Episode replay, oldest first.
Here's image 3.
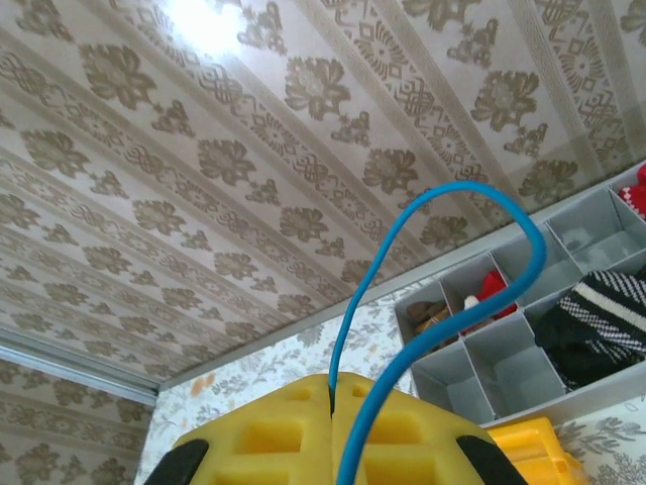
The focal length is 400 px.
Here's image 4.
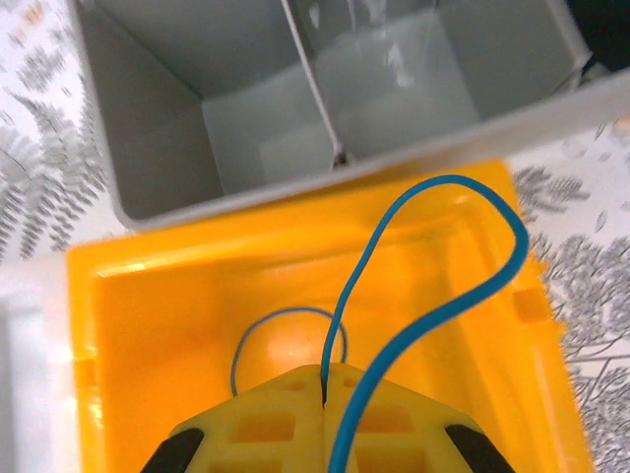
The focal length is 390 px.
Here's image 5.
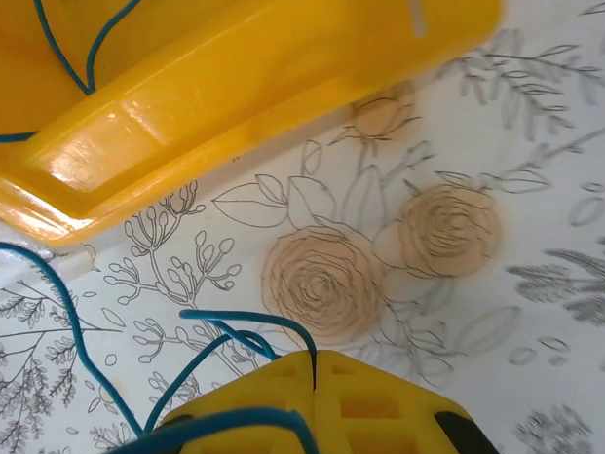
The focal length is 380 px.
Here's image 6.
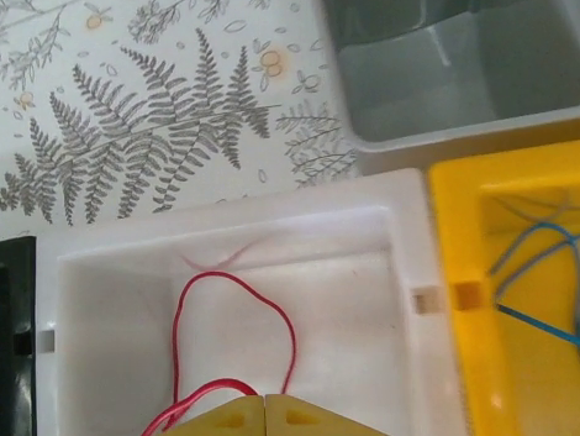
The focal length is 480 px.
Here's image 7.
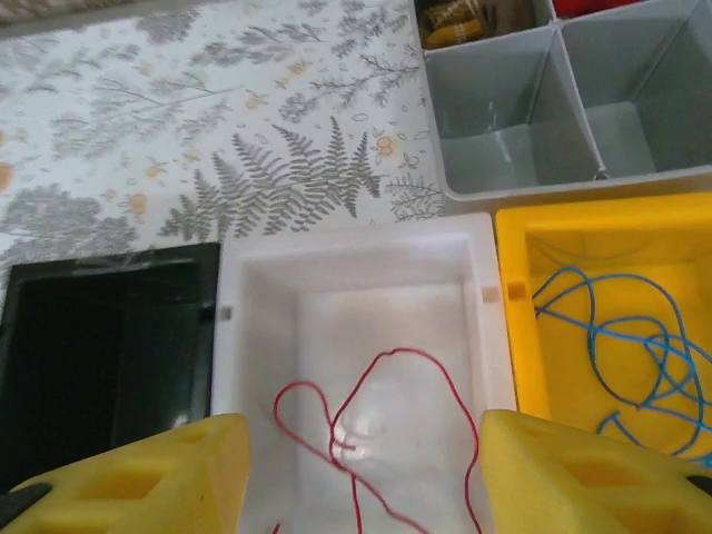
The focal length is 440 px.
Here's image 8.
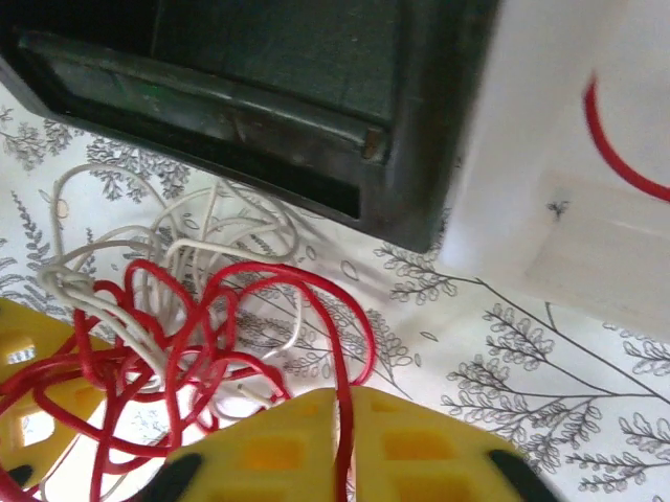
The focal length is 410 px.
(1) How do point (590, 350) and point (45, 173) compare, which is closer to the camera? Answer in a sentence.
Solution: Point (590, 350) and point (45, 173) differ in depth, and the closer of them is point (590, 350).
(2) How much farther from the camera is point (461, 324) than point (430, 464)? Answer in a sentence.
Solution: The difference in camera distance, point (461, 324) minus point (430, 464), is 5.2 cm.
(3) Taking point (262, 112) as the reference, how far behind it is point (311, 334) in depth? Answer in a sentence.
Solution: The offset in depth of point (311, 334) relative to point (262, 112) is 5.2 cm.
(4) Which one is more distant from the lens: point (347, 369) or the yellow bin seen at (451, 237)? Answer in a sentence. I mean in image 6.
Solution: Of the two, point (347, 369) and the yellow bin seen at (451, 237), the farther is point (347, 369).
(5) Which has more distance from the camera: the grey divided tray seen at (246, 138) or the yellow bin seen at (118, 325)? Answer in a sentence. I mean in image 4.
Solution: As for the yellow bin seen at (118, 325) and the grey divided tray seen at (246, 138), the farther away is the grey divided tray.
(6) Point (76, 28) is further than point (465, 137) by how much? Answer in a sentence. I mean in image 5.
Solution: The difference in camera distance, point (76, 28) minus point (465, 137), is 2.7 cm.
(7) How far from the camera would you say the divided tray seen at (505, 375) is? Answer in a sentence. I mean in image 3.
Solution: From where the picture was taken, the divided tray seen at (505, 375) is about 41.2 cm away.
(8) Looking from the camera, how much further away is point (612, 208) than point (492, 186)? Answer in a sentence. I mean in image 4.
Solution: The distance from the camera to point (612, 208) exceeds that to point (492, 186) by 6.5 cm.
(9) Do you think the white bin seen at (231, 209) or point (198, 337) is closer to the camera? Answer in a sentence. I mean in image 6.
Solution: Out of the white bin seen at (231, 209) and point (198, 337), closest to the camera is the white bin seen at (231, 209).
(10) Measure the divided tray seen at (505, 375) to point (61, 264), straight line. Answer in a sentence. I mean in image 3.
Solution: Going straight from the divided tray seen at (505, 375) to point (61, 264) covers 63.8 cm.
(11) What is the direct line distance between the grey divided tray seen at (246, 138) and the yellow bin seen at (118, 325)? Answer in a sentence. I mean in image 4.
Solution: Taking depth into account, the grey divided tray seen at (246, 138) and the yellow bin seen at (118, 325) are 10.6 cm apart.
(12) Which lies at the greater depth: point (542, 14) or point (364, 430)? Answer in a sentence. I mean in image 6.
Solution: Of point (542, 14) and point (364, 430), the more distant from the viewpoint is point (542, 14).
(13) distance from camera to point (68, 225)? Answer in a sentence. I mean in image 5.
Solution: Point (68, 225) is at a depth of 10.0 cm.
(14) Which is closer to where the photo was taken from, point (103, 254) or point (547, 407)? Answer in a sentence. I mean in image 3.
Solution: In the comparison between point (103, 254) and point (547, 407), the closer to the camera is point (547, 407).
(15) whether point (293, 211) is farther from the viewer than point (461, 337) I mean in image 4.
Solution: Nope.
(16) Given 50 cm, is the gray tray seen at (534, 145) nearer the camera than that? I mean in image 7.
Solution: Yep.
